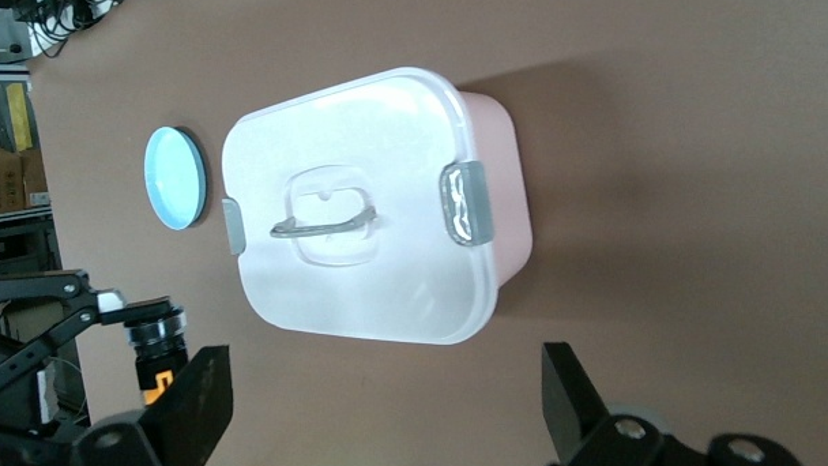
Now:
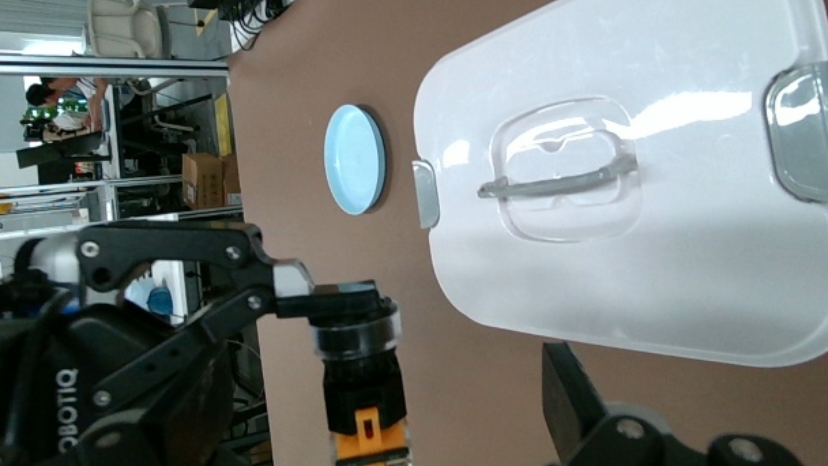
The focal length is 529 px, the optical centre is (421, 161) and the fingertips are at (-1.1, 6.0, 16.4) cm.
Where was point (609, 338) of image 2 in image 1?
[362, 333]
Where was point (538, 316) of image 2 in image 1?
[319, 320]
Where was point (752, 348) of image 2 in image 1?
[437, 333]
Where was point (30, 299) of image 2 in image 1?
out of view
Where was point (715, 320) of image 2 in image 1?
[419, 317]
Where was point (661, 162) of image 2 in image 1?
[389, 214]
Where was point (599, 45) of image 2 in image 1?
[351, 129]
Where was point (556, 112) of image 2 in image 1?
[326, 171]
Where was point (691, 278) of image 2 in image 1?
[406, 291]
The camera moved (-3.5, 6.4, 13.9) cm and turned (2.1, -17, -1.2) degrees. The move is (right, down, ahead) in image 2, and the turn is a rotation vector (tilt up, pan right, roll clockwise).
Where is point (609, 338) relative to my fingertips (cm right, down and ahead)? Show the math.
Same point in image 1: (362, 333)
Lens distortion: small
Corrected for the turn = (362, 333) rotated by (-2.1, 17, 1.2) degrees = (517, 357)
Parallax in x = 517 - 609 = -92 px
Pixels from centre = 517 - 421 = 96 px
Depth = (focal length * move right - pixels from centre * move ahead) / parallax = (529 * (-3.5) - 96 * 13.9) / (-92) = (-1851.5 - 1334.4) / (-92) = -3185.9 / (-92) = 34.6 cm
Right of the camera: about 12.4 cm
Down from the camera: about 11.7 cm
From the fingertips = (right, down, depth) - fingertips = (12.4, 11.7, 34.6) - (-1.1, 6.0, 16.4) = (13.5, 5.7, 18.2) cm
Would the fingertips close on that exact spot? no
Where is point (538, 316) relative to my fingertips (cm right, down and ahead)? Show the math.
Same point in image 1: (319, 320)
Lens distortion: small
Corrected for the turn = (319, 320) rotated by (-2.1, 17, 1.2) degrees = (474, 339)
Parallax in x = 474 - 538 = -64 px
Pixels from centre = 474 - 421 = 53 px
Depth = (focal length * move right - pixels from centre * move ahead) / parallax = (529 * (-3.5) - 53 * 13.9) / (-64) = (-1851.5 - 736.7) / (-64) = -2588.2 / (-64) = 40.4 cm
Right of the camera = (x - centre x) * depth / focal length = (538 - 421) * 40.4 / 529 = 8.9 cm
Down from the camera = (y - centre y) * depth / focal length = (316 - 161) * 40.4 / 529 = 11.8 cm
From the fingertips = (right, down, depth) - fingertips = (8.9, 11.8, 40.4) - (-1.1, 6.0, 16.4) = (10.0, 5.8, 24.0) cm
Would the fingertips close on that exact spot? no
